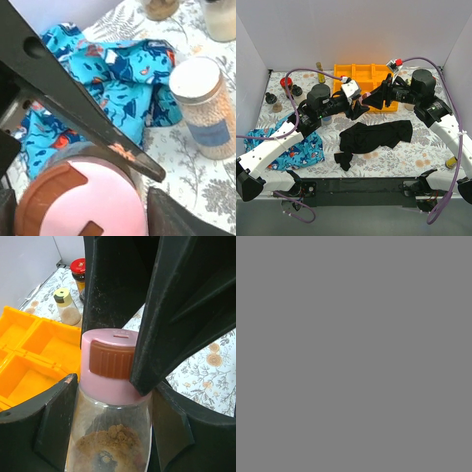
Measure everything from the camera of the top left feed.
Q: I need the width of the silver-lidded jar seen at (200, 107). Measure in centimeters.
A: ~5.7 centimeters
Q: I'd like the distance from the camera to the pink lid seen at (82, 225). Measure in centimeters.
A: ~13.0 centimeters
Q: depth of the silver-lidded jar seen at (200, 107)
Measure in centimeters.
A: ~41.5 centimeters
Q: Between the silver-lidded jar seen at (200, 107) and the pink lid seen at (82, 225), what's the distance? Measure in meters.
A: ~0.321 meters
